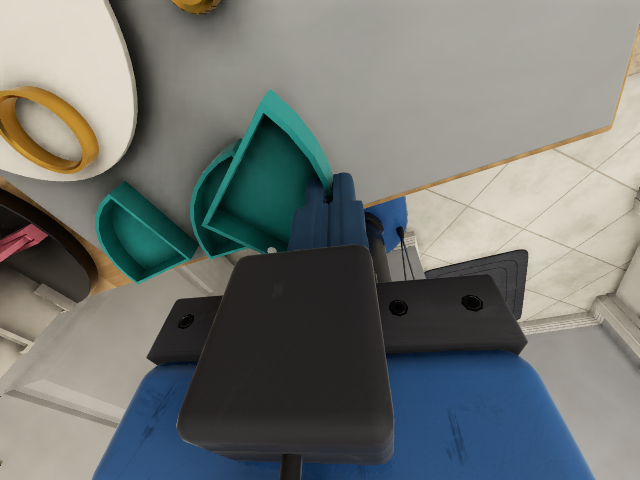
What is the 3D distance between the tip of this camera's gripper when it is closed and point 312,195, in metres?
0.026

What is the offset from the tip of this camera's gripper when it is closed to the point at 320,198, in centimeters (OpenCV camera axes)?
(-0.7, 0.6, -2.6)

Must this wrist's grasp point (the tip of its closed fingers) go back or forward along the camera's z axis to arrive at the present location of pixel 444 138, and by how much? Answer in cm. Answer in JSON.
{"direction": "forward", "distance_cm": 3.3}

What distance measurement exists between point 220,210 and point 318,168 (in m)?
0.079

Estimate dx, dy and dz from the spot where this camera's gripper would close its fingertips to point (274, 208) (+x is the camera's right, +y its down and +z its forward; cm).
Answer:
(-3.7, 0.6, 1.4)

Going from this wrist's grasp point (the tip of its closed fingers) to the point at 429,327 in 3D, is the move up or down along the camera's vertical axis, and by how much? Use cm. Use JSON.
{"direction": "down", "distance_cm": 4.8}

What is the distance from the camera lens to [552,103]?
171mm

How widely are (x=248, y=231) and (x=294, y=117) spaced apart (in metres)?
0.080

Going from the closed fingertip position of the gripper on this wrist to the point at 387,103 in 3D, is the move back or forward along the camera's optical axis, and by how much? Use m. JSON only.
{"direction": "forward", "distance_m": 0.019}

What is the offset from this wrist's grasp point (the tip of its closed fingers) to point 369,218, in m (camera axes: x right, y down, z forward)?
(0.161, -0.046, 0.731)

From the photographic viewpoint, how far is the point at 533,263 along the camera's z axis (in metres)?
1.411

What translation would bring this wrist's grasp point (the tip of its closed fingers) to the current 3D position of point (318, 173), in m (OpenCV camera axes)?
(-0.008, -0.007, -0.025)

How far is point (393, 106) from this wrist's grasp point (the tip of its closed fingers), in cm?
7.9

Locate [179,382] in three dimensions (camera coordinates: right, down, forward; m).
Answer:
(-0.034, 0.034, 0.063)

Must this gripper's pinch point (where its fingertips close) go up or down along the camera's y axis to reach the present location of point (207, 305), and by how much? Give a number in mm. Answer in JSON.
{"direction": "down", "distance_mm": 47}

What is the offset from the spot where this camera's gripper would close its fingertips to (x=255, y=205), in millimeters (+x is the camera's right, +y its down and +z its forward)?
(-49, 5, 13)

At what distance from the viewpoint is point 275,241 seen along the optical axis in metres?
0.183

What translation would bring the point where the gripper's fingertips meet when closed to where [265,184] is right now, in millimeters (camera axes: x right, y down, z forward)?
(-41, -7, 2)

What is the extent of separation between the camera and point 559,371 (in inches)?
60.33

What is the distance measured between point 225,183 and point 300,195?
0.045m
